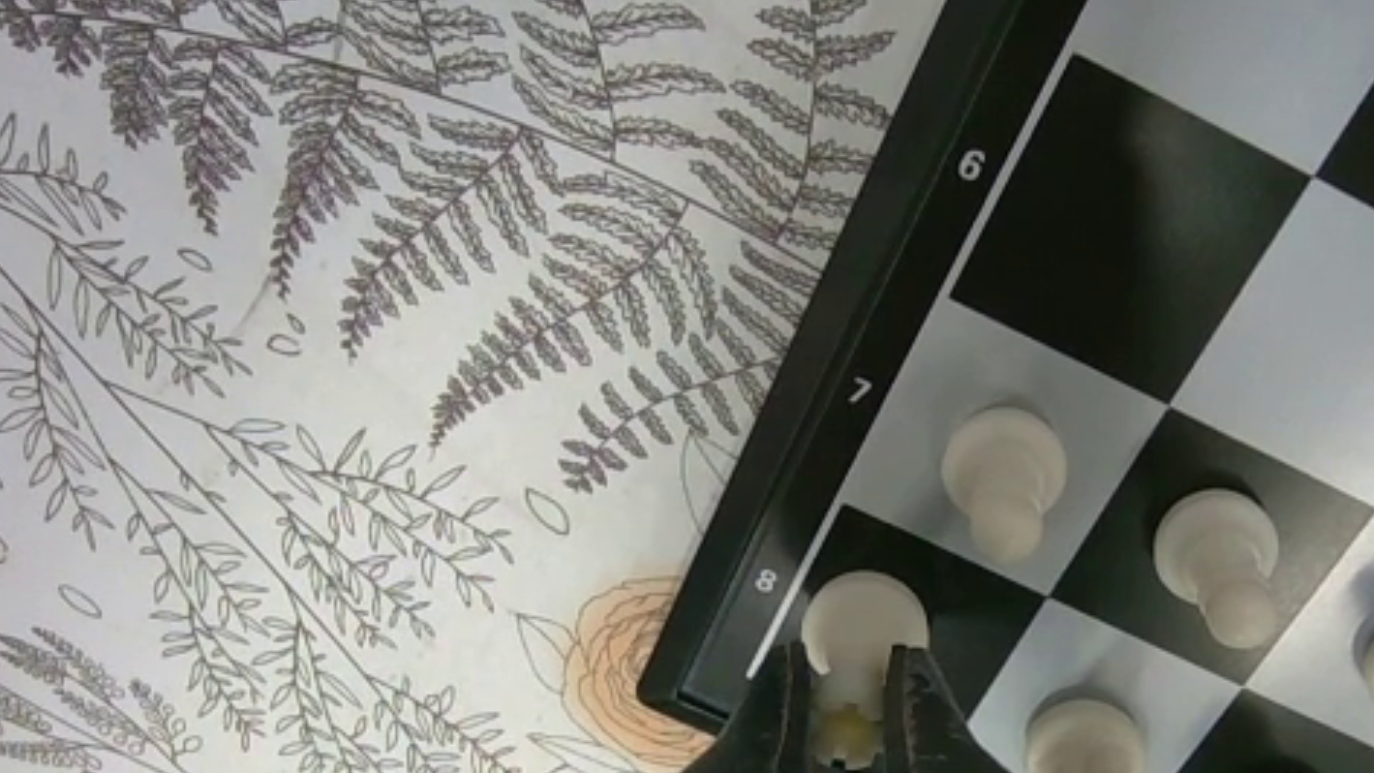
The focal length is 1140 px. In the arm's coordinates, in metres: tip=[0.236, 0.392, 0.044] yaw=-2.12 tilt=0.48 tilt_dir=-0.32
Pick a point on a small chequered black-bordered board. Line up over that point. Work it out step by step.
Small chequered black-bordered board: pixel (1363, 216)
Where the gripper would land: (845, 676)
Offset right in the picture ≈ 0.060 m
Offset up in the picture ≈ 0.059 m
Picture right, in the arm's axes = (cos(yaw), sin(yaw)) = (cos(-2.12), sin(-2.12)) = (-0.522, -0.853)
Picture up, in the arm's axes = (-sin(yaw), cos(yaw)) = (0.853, -0.522)
Move = offset right × picture right + offset up × picture up = 0.060 × (-0.522, -0.853) + 0.059 × (0.853, -0.522) = (0.019, -0.082) m
New position = tip + move = (0.236, 0.392) + (0.019, -0.082) = (0.255, 0.310) m
Distance to move = √(0.019² + (-0.082)²) = 0.084 m
Lined up to begin with (within 0.02 m)? 0.084 ≥ 0.02, so no
